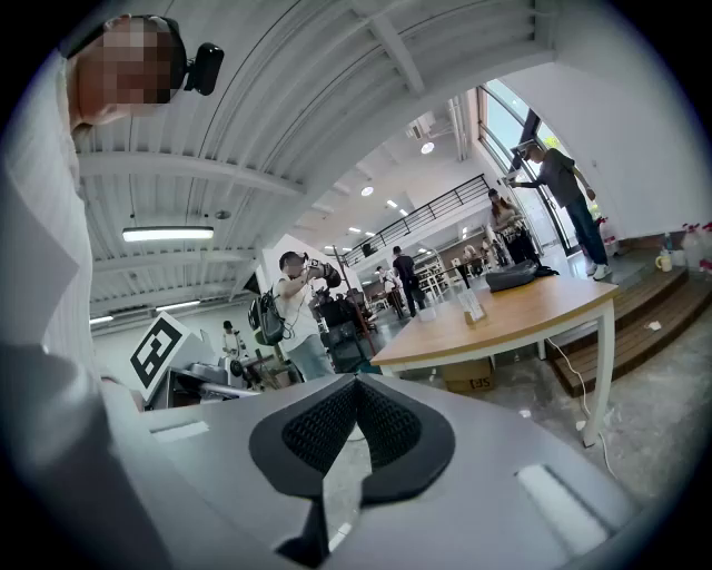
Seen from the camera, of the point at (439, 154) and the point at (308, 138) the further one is the point at (439, 154).
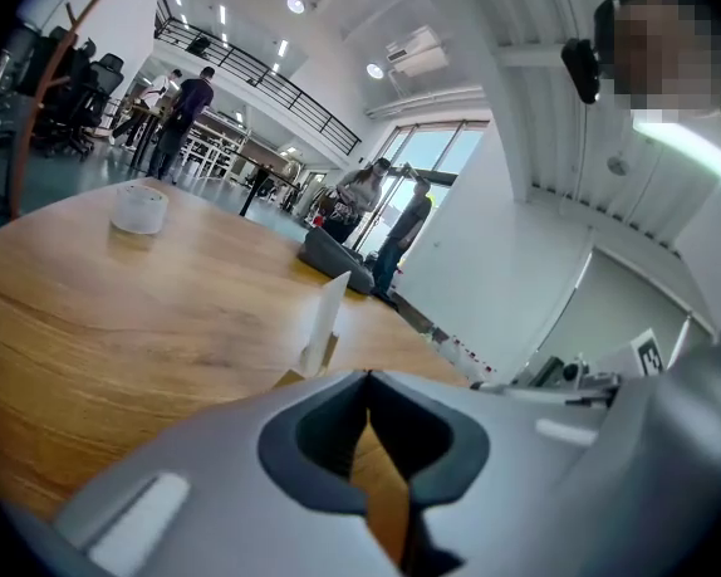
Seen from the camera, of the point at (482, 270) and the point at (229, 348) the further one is the point at (482, 270).
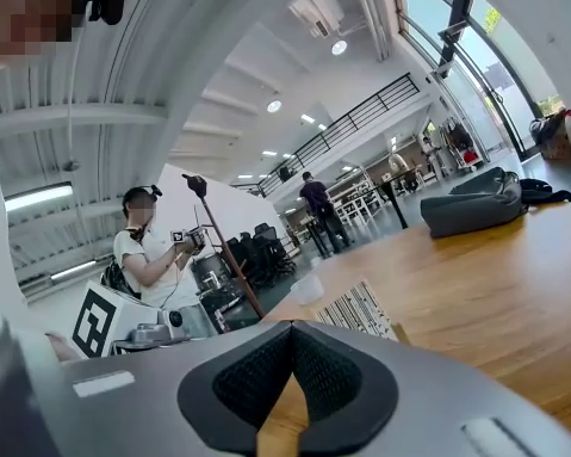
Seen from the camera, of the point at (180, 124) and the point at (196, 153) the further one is the point at (196, 153).
